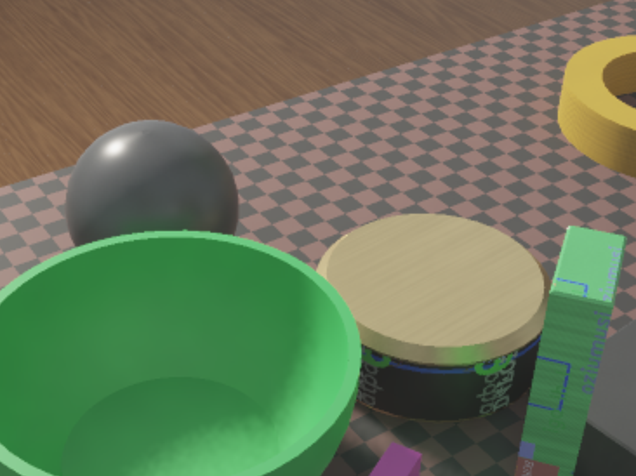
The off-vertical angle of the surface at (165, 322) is 32 degrees.
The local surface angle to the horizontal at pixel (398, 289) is 0 degrees.
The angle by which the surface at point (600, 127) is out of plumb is 1 degree.
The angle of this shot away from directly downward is 54 degrees.
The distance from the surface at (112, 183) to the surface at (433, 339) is 0.128 m.
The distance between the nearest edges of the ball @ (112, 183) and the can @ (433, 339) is 0.038 m.
